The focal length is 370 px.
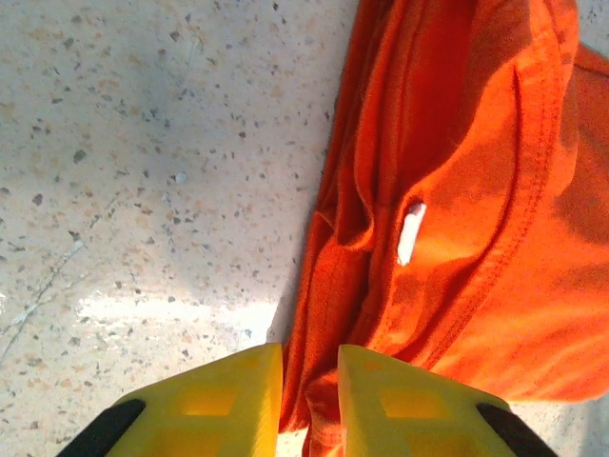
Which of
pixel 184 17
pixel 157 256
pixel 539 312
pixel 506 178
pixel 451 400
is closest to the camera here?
pixel 451 400

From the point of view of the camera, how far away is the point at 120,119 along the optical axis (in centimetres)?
12.0

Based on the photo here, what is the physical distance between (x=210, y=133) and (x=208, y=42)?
30mm

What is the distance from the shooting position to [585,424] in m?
0.365

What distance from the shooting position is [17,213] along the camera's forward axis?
0.115 meters

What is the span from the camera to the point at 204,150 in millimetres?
134

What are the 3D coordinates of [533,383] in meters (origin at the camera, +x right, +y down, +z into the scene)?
(0.148, 0.100, 0.237)

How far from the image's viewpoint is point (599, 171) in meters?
0.194

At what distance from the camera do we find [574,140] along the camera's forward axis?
163 millimetres

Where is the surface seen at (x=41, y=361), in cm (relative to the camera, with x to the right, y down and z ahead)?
(-9.5, 4.8, 13.2)

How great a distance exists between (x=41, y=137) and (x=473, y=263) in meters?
0.178

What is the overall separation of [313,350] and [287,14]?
0.134 m

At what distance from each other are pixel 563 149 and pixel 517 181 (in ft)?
0.083

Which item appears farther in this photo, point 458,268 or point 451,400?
point 458,268

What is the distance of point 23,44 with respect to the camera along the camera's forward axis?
10.4 cm

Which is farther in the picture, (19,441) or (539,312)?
(539,312)

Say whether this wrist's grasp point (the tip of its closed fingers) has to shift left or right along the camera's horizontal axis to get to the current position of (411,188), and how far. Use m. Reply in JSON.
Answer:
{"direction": "right", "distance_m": 0.037}

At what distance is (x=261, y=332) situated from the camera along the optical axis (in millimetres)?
168

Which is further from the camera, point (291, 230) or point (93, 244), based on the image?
point (291, 230)

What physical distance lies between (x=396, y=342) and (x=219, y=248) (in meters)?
0.092

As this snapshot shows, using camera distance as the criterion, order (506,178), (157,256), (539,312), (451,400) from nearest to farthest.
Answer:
(451,400) → (157,256) → (506,178) → (539,312)

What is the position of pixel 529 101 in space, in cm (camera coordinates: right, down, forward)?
(9.0, -5.0, 14.6)

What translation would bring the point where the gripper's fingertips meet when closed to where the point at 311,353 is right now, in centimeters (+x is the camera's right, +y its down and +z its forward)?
(0.2, 2.1, 6.9)

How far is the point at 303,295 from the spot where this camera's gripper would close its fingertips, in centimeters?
6.9

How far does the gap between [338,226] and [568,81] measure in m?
0.119

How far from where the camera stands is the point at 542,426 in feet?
1.066

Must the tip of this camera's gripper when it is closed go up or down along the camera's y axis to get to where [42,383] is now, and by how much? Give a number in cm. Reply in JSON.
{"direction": "down", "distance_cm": 2.3}
